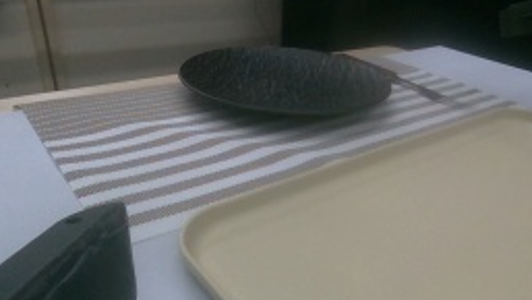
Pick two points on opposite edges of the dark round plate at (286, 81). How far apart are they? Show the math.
Actual span: about 20.4 cm
Opposite edges: (179, 72), (389, 88)
Span in the image = sqrt((389 - 179)^2 + (88 - 72)^2) = 211 px
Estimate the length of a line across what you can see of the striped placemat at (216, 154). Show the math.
Actual span: about 33.1 cm
Opposite edges: (62, 175), (448, 123)
Span in the image = sqrt((448 - 62)^2 + (175 - 123)^2) = 389 px
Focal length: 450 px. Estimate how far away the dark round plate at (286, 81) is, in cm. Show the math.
Distance = focal length * actual span / span in the image = 450 * 20.4 / 211 = 43.5 cm
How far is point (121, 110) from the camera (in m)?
0.397
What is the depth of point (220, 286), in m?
0.215
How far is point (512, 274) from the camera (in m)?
0.238
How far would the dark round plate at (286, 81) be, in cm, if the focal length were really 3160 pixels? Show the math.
Distance = focal length * actual span / span in the image = 3160 * 20.4 / 211 = 305.5 cm
